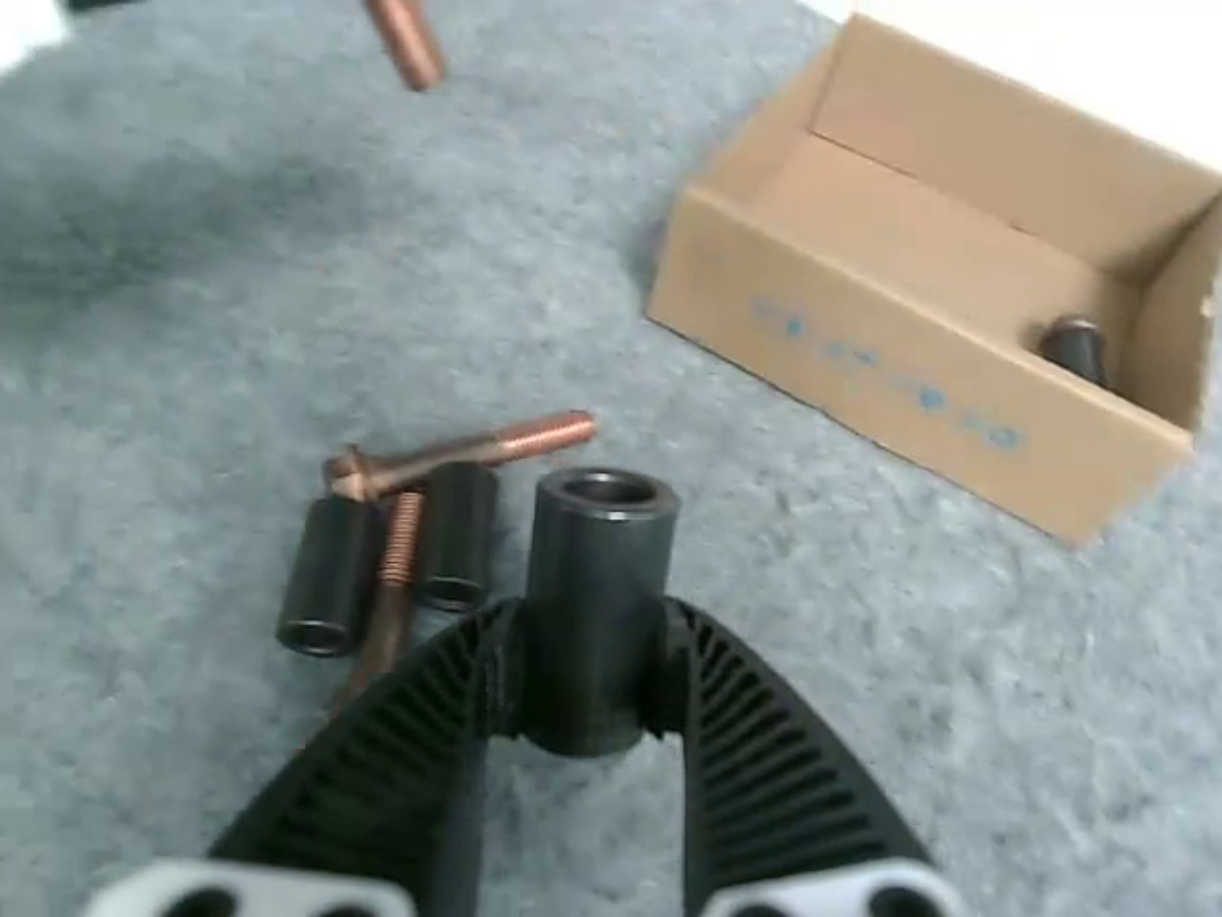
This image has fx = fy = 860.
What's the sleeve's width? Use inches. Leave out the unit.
0.7
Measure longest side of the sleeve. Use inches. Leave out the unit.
1.6
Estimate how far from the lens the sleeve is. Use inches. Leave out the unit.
4.3
